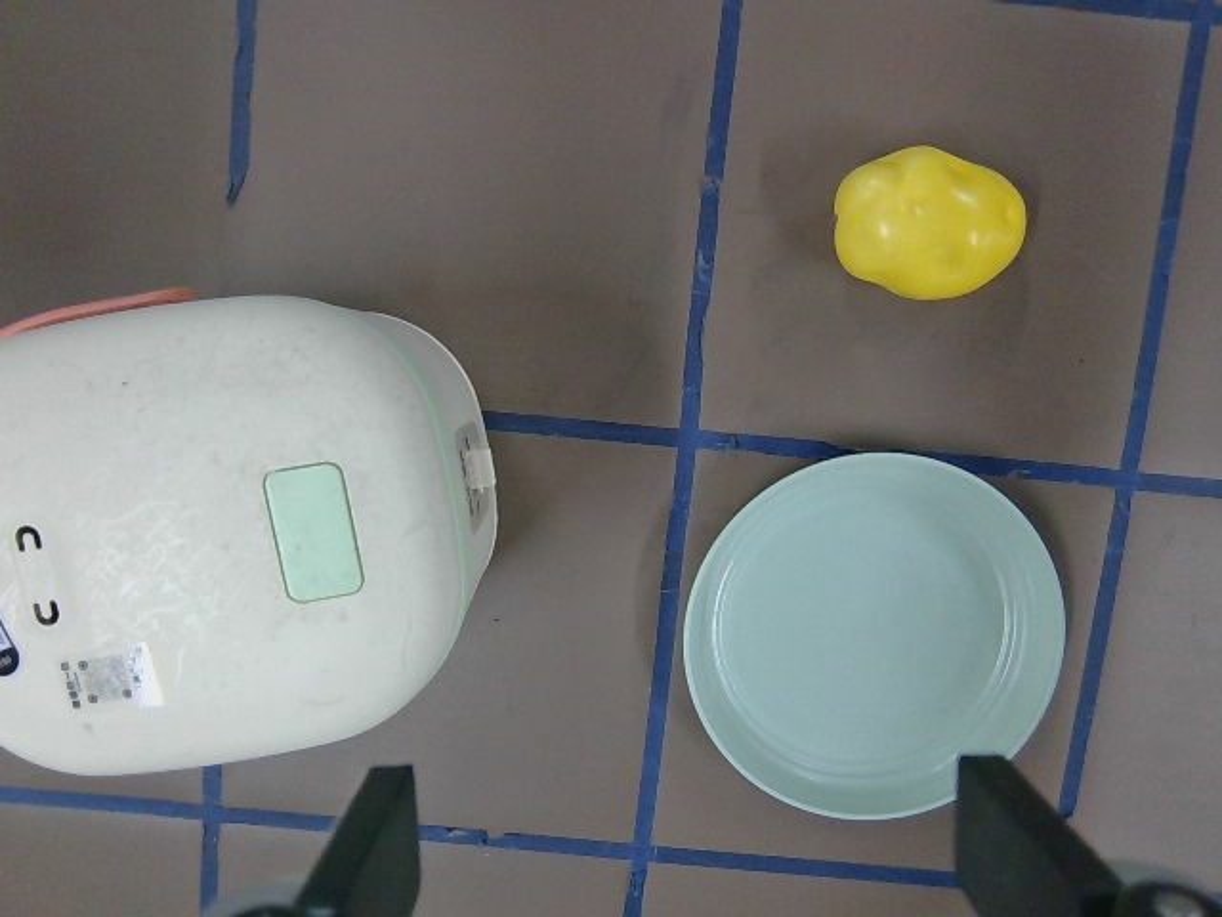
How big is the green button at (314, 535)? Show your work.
Actual span ~ 4.4 cm
Opposite edges: (300, 467), (328, 596)
Span in pixels = sqrt((328 - 300)**2 + (596 - 467)**2) = 132 px
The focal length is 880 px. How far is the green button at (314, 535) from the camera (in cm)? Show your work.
Distance from the camera = focal length * actual span / span in pixels = 880 * 4.4 / 132 = 29.3 cm
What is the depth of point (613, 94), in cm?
45.1
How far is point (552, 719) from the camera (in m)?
0.495
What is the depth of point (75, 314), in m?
0.314
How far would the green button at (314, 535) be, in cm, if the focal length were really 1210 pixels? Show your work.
Distance from the camera = focal length * actual span / span in pixels = 1210 * 4.4 / 132 = 40.3 cm
